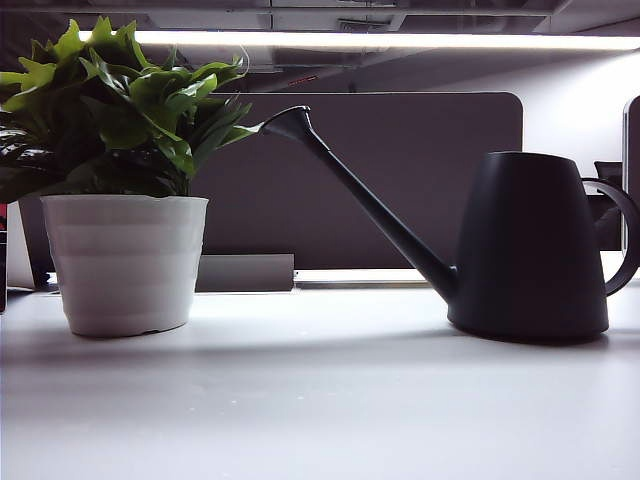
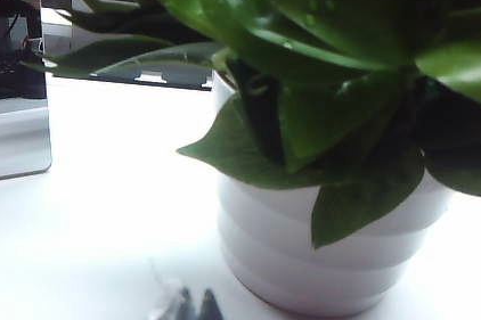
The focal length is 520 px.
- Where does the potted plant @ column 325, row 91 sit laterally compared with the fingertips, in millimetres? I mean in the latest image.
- 35 millimeters right.
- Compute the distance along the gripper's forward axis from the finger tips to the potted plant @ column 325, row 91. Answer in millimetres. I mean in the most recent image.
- 86 millimeters.
